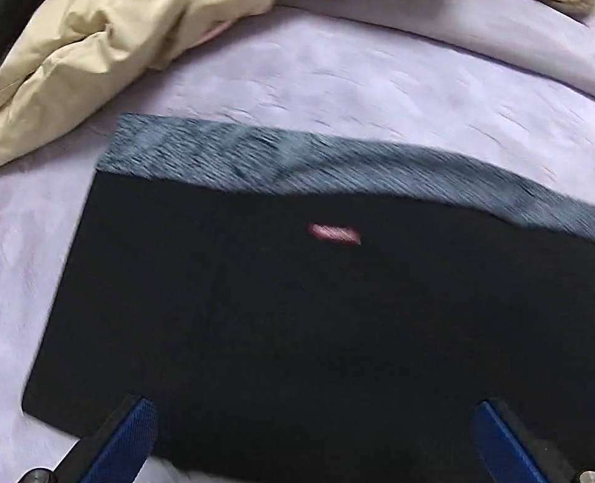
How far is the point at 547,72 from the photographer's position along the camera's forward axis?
0.272m

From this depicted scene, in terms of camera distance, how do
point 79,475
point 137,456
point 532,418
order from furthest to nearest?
point 532,418 → point 137,456 → point 79,475

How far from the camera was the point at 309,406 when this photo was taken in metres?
0.167

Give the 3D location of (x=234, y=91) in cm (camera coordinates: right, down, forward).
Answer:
(-4.3, -10.3, 24.4)

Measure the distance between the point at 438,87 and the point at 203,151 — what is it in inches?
7.01

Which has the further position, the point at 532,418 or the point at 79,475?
the point at 532,418

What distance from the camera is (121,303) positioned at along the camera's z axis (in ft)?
0.588

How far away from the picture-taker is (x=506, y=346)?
0.567 feet

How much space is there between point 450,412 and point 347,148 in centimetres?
14.9

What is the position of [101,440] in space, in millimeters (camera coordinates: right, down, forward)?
(-49, 47, 75)

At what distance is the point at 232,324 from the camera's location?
17.8 centimetres

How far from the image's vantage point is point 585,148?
9.54 inches

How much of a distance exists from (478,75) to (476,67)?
0.036 ft

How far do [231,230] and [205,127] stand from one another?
0.217 ft

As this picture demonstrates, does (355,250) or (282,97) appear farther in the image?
(282,97)

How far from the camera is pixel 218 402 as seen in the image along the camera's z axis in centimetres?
16.6

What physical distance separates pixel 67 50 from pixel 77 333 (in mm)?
163

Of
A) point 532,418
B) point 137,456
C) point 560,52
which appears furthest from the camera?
point 560,52

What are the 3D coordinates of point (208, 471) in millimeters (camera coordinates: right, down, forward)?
(-45, 112, 159)

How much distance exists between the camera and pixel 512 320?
0.177 metres

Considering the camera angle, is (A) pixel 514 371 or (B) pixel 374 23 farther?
(B) pixel 374 23

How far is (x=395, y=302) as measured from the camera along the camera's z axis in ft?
0.592

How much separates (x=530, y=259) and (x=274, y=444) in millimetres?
171
